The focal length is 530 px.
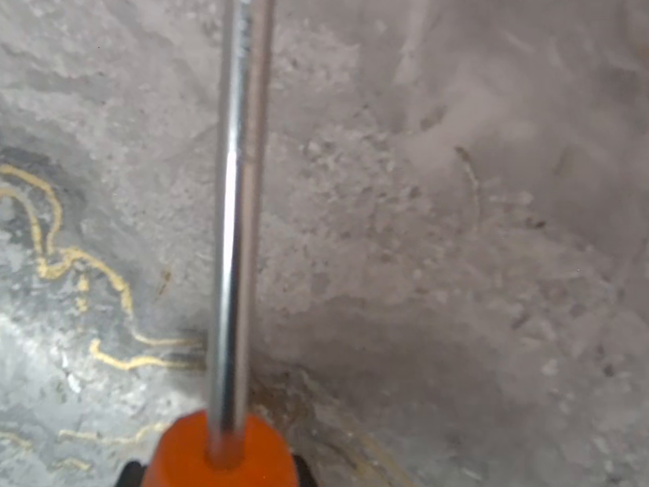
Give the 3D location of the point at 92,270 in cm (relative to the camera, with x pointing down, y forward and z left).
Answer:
(0.5, 10.2, 4.8)

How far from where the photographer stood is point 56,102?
0.09 meters

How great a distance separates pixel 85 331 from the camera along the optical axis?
0.11m

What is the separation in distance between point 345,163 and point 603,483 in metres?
0.08

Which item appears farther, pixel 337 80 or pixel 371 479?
pixel 371 479

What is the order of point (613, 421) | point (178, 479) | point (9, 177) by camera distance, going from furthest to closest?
point (613, 421) → point (9, 177) → point (178, 479)

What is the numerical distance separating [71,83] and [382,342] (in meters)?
0.08

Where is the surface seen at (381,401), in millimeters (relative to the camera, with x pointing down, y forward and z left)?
(30, 115, -10)

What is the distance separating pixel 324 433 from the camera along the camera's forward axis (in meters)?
0.12

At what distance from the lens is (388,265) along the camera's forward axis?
0.11 meters

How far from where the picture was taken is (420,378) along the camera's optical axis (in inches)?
4.50

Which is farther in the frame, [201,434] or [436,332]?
[436,332]

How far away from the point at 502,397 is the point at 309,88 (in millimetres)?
68

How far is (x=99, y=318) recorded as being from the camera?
105mm

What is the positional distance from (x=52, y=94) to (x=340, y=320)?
7.1 cm

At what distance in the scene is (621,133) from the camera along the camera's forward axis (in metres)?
0.10

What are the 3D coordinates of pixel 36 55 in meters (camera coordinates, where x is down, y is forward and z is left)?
(-0.034, 0.089, 0.055)

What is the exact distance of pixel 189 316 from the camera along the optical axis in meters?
0.11

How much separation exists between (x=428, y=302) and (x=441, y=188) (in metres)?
0.02

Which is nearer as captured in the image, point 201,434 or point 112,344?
point 201,434

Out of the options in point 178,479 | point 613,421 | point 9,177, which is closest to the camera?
point 178,479

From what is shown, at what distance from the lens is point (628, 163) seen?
105 millimetres

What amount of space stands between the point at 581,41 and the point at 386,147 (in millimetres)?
35
